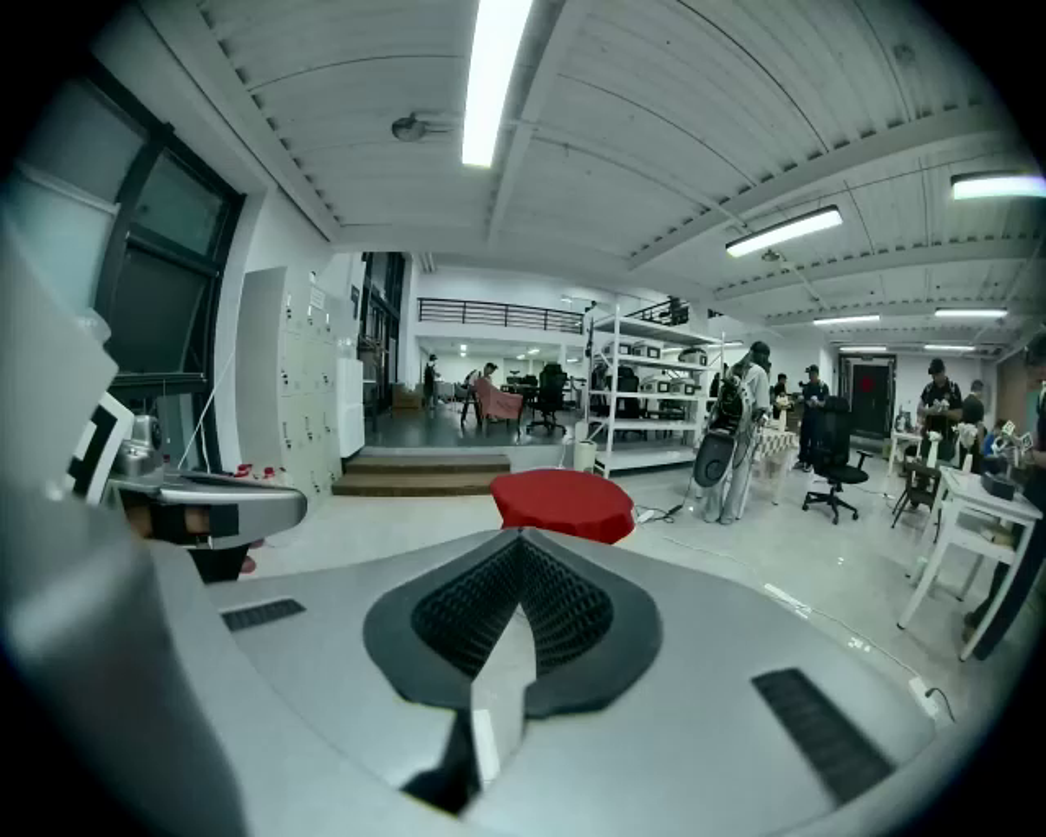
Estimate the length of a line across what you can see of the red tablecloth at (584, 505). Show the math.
Real size: about 50.5 cm
Opposite edges: (491, 490), (635, 514)
Size in pixels = sqrt((635 - 491)^2 + (514 - 490)^2) = 146 px
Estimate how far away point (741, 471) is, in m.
1.564
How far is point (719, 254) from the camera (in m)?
2.265
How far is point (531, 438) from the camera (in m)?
3.319
